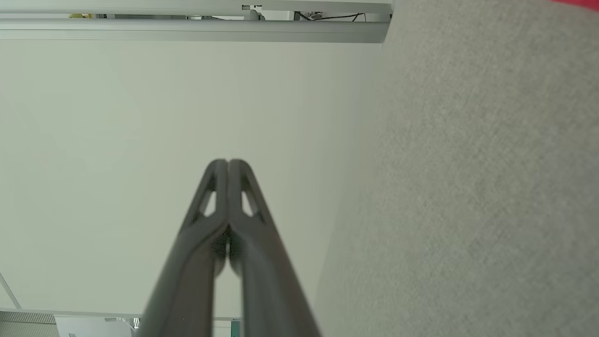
In camera coordinates, the point at 167,3 has a depth of 60 centimetres.
The point at 47,152 is at a depth of 77 centimetres.
Between the point at 471,213 and the point at 563,327, the distance is 7 centimetres.
Along the camera's viewing axis, the point at 563,327 is 17 centimetres out.
From the viewpoint, the point at 500,118 is farther than the point at 575,85 by approximately 4 centimetres.
The point at 471,213 has a depth from the camera of 22 centimetres.
From where the picture was taken, the point at 214,32 is about 64 centimetres away.
